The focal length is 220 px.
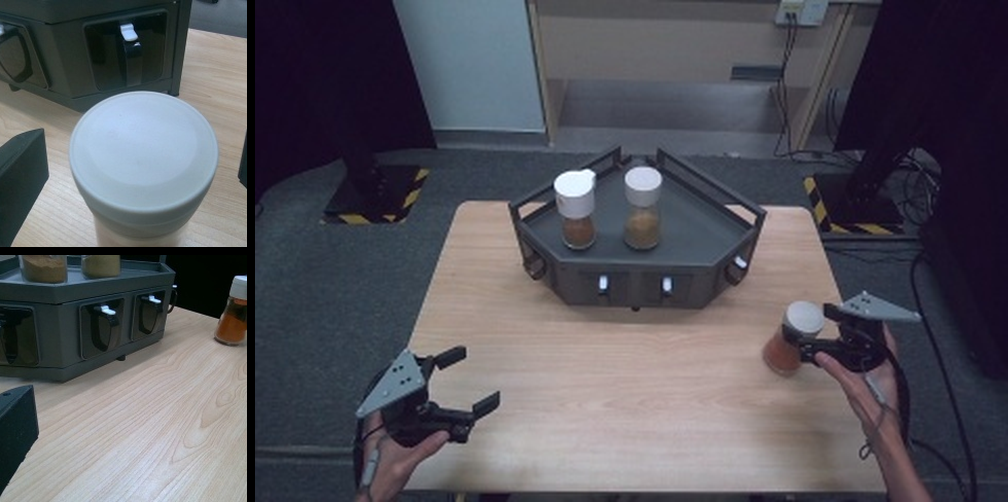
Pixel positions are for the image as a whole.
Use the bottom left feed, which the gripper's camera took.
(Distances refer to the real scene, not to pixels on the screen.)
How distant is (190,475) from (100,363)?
8.73 inches

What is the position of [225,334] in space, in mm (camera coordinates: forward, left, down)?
(495, -223, -96)

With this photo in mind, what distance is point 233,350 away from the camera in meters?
0.487

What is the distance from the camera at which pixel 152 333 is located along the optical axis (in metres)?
0.453

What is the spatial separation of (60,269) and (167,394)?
0.723 ft

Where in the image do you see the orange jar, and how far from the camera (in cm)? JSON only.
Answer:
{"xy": [237, 314], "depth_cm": 46.9}

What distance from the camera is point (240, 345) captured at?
51.7cm

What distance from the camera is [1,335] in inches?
10.34

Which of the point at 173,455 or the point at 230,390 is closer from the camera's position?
the point at 173,455

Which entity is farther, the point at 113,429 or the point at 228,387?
the point at 228,387

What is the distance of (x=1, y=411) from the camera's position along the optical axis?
2.74 inches

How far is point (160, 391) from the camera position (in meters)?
0.334

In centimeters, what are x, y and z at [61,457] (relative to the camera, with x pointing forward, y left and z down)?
(22.1, 6.2, 7.8)

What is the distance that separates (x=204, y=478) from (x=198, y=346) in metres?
0.337

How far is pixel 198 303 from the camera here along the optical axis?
890 mm

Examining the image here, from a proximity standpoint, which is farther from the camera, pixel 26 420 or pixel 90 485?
pixel 90 485

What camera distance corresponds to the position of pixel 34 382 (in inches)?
12.87

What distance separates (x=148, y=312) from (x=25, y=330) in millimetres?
210
